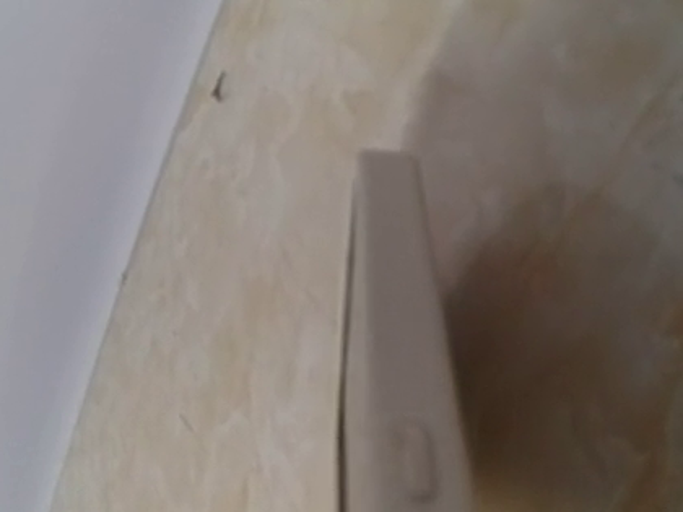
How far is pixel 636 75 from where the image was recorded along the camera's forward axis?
14.1cm

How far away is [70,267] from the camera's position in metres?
0.385

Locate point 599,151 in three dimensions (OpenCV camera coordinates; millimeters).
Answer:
(47, -19, 147)

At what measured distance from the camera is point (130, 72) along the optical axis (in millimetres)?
334

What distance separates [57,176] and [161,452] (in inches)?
5.11

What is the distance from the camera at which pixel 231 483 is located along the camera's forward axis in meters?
0.259

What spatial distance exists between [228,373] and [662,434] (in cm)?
16.2

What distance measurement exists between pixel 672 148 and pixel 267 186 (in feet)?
0.464

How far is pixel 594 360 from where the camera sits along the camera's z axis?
5.69 inches

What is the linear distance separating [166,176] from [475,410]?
19.2 centimetres

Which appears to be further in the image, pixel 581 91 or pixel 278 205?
pixel 278 205

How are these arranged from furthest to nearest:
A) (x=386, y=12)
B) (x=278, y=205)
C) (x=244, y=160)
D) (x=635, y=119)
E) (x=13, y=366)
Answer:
(x=13, y=366)
(x=244, y=160)
(x=278, y=205)
(x=386, y=12)
(x=635, y=119)

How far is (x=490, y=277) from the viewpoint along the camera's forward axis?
0.169 m

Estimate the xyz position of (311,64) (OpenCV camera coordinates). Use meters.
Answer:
(-0.009, -0.055, 0.235)

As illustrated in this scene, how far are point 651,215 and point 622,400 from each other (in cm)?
3.2

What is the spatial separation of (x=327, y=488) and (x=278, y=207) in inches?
3.29

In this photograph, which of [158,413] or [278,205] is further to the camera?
[158,413]

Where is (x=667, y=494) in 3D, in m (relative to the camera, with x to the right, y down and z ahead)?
(0.054, 0.039, 0.129)

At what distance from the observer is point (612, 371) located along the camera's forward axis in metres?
0.141

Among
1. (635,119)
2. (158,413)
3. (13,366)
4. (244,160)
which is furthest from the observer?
(13,366)

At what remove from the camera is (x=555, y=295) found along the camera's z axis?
154 mm

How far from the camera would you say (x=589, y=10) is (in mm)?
151

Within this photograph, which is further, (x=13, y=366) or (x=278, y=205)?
(x=13, y=366)
